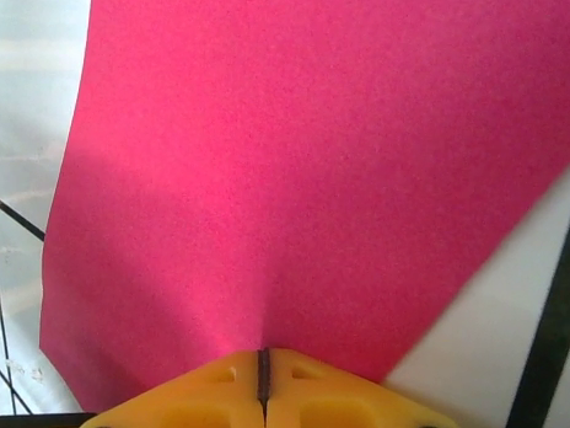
Taking the surface at (273, 285) as the reference, the surface at (138, 379) is farther away by 0.042 meters.
Taking the paper located at (355, 119) as the reference, the surface at (163, 169) is farther away by 0.032 meters.
Taking the surface at (380, 44) as the reference, the surface at (203, 347) is farther away by 0.044 meters.
In camera coordinates, the surface at (210, 170) has a depth of 0.093 meters.
The depth of the surface at (208, 347) is 0.108 meters.
